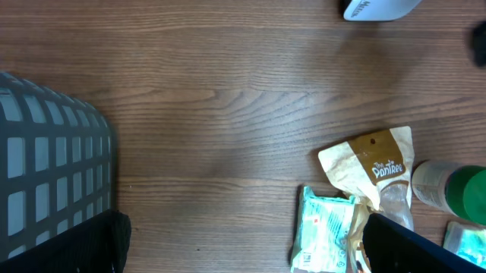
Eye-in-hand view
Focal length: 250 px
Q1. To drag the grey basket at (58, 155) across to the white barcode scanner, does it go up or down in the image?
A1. Up

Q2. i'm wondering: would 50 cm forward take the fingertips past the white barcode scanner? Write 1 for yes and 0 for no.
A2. 1

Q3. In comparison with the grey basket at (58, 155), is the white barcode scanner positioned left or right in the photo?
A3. Right

